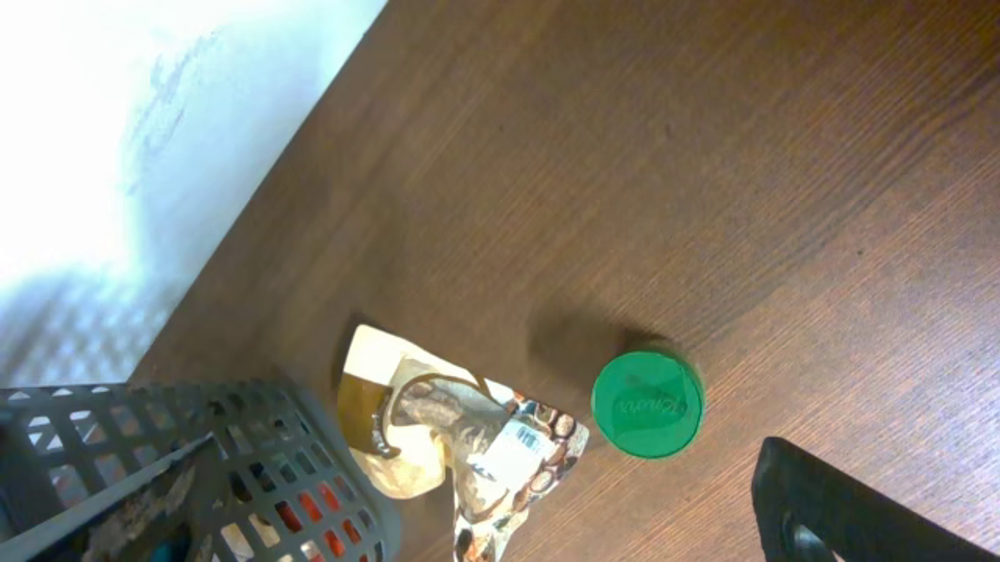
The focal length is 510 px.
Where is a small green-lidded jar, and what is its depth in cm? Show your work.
Pixel: (647, 405)
Endpoints: (591, 404), (703, 404)
Span in the image = 703 - 591 = 112 px
Actual span ≈ 6.6 cm
Depth = focal length × actual span / span in the image = 510 × 6.6 / 112 = 30.1 cm
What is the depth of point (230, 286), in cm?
55.0
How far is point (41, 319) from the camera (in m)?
0.47
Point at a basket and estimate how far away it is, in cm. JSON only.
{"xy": [235, 453], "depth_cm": 37.7}
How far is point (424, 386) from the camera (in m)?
0.43
